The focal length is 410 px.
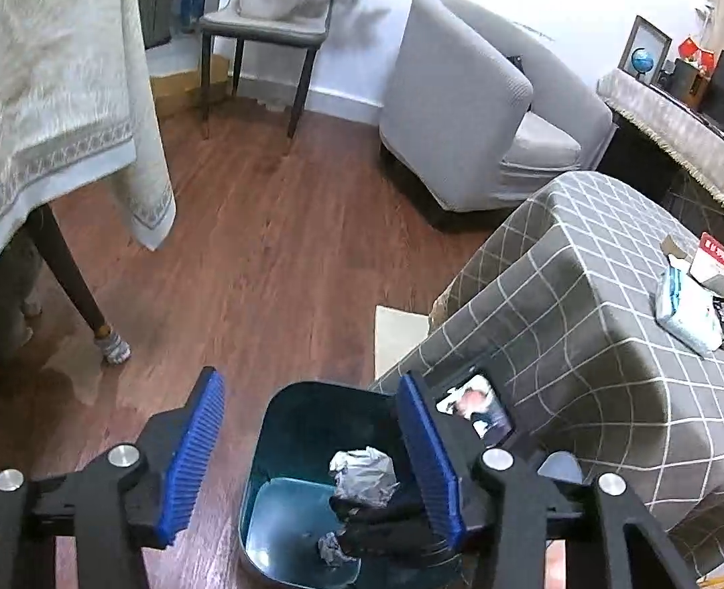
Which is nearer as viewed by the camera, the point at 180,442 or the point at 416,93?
the point at 180,442

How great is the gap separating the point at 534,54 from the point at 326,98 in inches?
35.72

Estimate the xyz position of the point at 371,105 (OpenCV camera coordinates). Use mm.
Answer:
(55, -815, 1659)

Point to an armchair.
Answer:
(482, 124)

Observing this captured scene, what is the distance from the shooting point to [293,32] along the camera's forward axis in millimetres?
1056

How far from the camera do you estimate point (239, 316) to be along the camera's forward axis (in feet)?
2.702

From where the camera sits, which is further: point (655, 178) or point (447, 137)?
point (655, 178)

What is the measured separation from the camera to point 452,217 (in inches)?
52.55

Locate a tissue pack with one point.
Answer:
(686,308)

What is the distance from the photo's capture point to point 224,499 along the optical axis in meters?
0.564

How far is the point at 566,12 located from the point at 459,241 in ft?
3.859

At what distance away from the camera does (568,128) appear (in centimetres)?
129.2

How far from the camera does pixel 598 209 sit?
1.326 feet

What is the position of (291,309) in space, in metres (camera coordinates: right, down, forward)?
(-0.150, 0.033, 0.876)

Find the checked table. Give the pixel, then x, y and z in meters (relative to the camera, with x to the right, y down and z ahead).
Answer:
(616, 332), at (0.186, 0.029, 0.258)

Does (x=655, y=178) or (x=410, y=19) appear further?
(x=655, y=178)

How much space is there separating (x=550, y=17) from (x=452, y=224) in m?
1.066

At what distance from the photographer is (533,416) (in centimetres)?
32.9

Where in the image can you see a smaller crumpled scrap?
[331, 548]

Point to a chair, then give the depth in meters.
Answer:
(266, 23), 1.071 meters

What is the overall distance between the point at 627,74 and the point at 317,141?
55.45 inches

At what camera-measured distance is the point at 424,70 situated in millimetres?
1093

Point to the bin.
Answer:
[273, 433]
